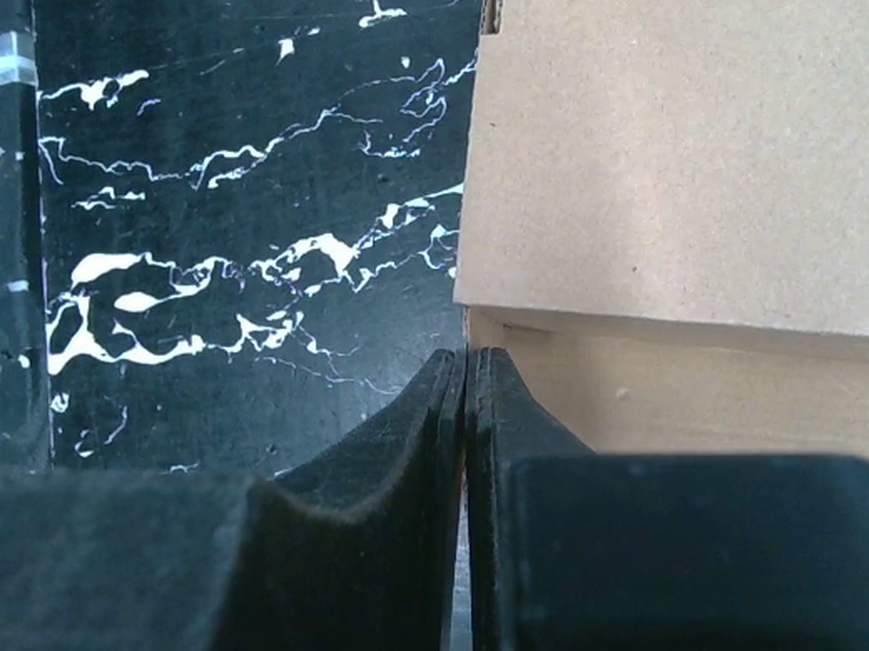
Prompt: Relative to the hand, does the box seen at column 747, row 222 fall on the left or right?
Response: Right.

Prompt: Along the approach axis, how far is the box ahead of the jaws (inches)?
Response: 0.5 inches.

